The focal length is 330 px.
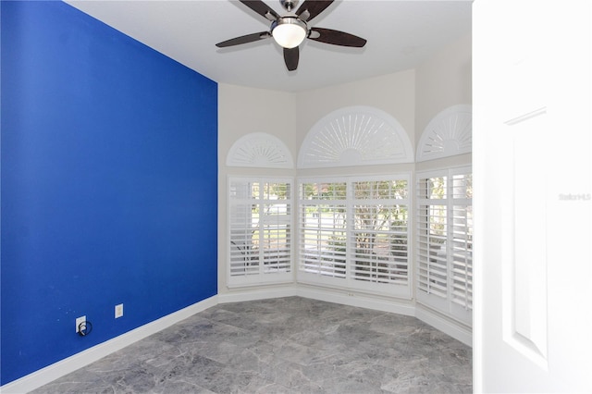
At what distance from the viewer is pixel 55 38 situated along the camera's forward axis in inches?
102

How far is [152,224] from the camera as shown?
11.3ft

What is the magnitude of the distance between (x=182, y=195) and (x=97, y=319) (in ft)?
5.02

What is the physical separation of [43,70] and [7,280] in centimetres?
157

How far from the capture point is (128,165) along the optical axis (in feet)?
10.5

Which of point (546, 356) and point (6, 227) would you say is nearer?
point (546, 356)

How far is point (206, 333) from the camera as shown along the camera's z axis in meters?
3.43

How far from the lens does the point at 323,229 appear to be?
178 inches

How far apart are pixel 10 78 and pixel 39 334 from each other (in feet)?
6.17

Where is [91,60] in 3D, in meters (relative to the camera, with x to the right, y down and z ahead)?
(-1.78, -1.19, 2.86)

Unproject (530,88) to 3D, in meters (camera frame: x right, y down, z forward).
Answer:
(0.52, -0.24, 0.72)

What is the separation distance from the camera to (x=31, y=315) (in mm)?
2430

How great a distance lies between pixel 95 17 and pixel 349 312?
4.04 metres

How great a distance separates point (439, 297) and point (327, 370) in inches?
60.8

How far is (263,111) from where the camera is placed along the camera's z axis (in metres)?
4.68

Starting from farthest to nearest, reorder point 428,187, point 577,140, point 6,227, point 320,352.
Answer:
point 428,187 → point 320,352 → point 6,227 → point 577,140

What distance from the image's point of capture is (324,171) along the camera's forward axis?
4.61 metres

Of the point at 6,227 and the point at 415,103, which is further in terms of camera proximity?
the point at 415,103

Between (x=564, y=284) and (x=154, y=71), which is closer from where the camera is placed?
(x=564, y=284)

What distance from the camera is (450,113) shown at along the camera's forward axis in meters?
3.35

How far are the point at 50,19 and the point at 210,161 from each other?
2132 millimetres

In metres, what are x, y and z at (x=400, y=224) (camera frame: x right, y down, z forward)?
(1.27, 0.33, 4.02)

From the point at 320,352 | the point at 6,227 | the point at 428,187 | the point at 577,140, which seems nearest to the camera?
the point at 577,140
